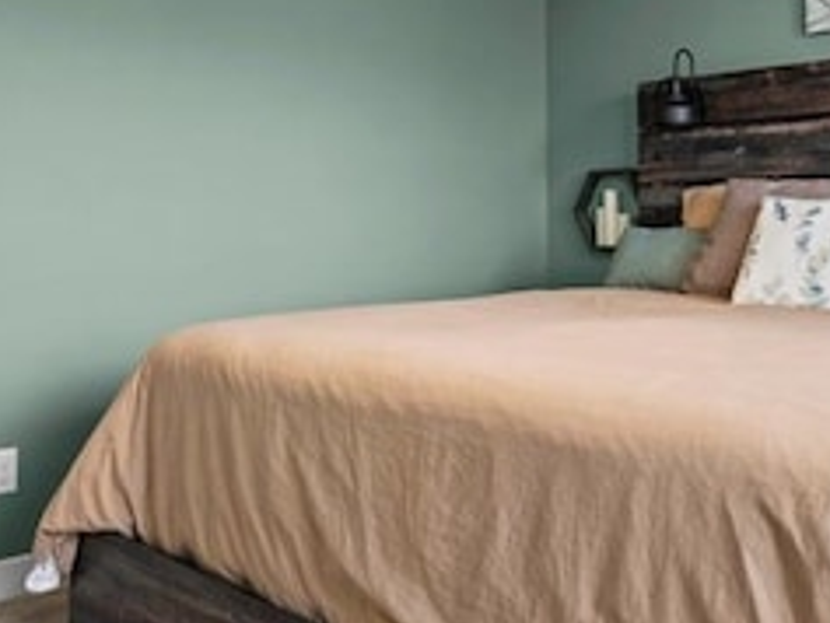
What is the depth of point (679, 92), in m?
3.977
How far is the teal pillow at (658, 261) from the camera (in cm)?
353.7
